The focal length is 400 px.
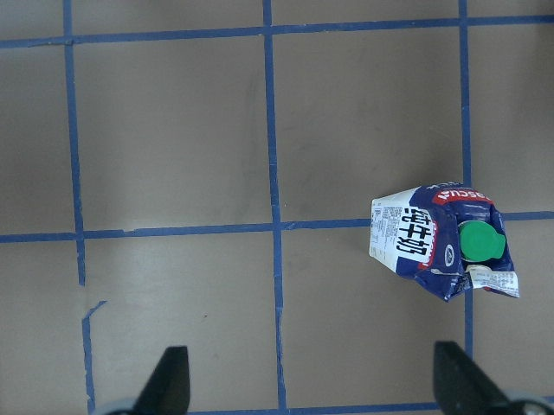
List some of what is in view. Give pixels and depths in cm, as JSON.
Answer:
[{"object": "carton", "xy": [437, 242], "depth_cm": 34.3}]

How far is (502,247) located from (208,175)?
0.327 metres

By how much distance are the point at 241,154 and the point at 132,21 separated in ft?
0.680

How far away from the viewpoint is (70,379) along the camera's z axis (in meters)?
0.512

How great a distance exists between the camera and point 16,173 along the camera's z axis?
49.6 centimetres

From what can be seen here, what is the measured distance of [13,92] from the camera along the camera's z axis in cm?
49.0

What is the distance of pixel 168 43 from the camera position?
0.486 metres

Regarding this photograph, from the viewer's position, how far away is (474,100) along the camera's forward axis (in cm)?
48.9

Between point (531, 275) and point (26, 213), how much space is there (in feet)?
2.081

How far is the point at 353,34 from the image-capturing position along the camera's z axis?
48.4 cm

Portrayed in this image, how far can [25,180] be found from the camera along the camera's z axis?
1.629 ft

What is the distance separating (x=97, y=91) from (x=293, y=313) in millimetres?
365

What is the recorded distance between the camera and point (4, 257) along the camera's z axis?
50.3 centimetres

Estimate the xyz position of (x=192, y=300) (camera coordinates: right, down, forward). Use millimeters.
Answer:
(-108, 117, 505)

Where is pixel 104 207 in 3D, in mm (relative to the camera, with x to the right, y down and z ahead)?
(-216, 0, 498)
